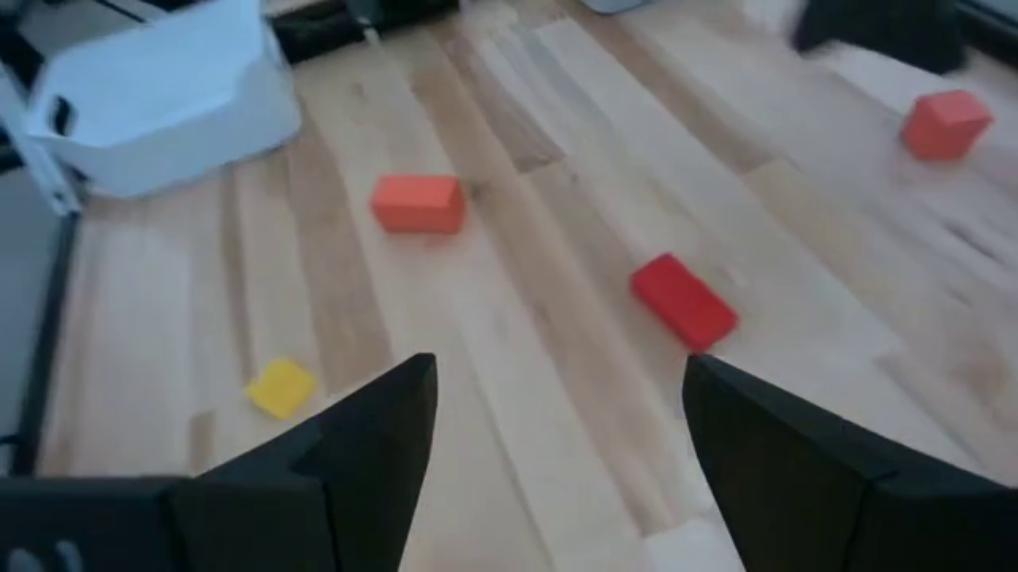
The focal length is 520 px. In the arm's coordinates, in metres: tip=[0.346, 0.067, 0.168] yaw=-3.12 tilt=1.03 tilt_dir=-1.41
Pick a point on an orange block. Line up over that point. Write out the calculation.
Orange block: pixel (948, 119)
Where the gripper would land: (621, 546)
Offset right in the picture ≈ 0.232 m
Offset up in the picture ≈ 0.228 m
Picture right, in the arm's axes = (cos(yaw), sin(yaw)) = (cos(-3.12), sin(-3.12)) = (-1.000, -0.022)
Picture up, in the arm's axes = (-sin(yaw), cos(yaw)) = (0.022, -1.000)
Move = offset right × picture right + offset up × picture up = 0.232 × (-1.000, -0.022) + 0.228 × (0.022, -1.000) = (-0.227, -0.233) m
Goal = tip + move = (0.346, 0.067) + (-0.227, -0.233) = (0.119, -0.166) m
Length of the move = √((-0.227)² + (-0.233)²) = 0.325 m
Lined up before moving (within 0.02 m)? 0.325 ≥ 0.02, so no
